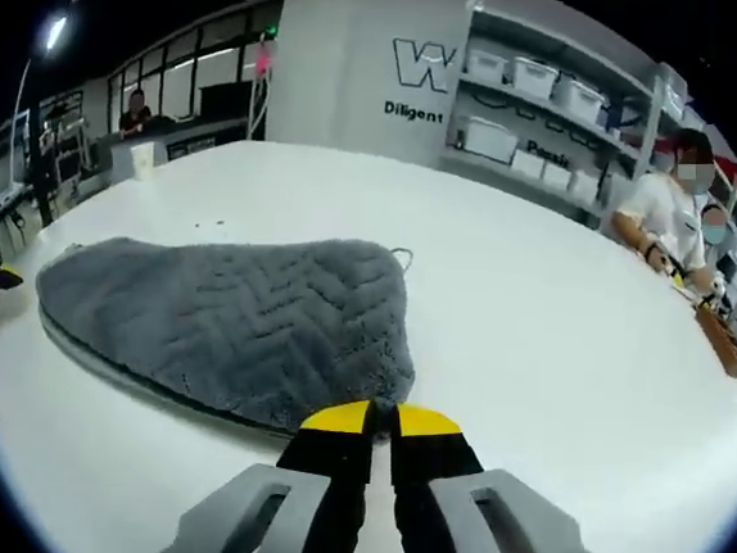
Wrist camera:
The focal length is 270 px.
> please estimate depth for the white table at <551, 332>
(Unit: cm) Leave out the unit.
23.4
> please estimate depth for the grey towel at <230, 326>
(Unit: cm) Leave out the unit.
12.9
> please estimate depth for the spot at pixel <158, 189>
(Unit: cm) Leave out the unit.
40.8
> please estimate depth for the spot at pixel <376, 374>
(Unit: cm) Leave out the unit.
12.2
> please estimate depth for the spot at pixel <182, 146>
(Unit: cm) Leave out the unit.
155.8
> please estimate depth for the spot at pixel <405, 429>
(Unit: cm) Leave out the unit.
8.8
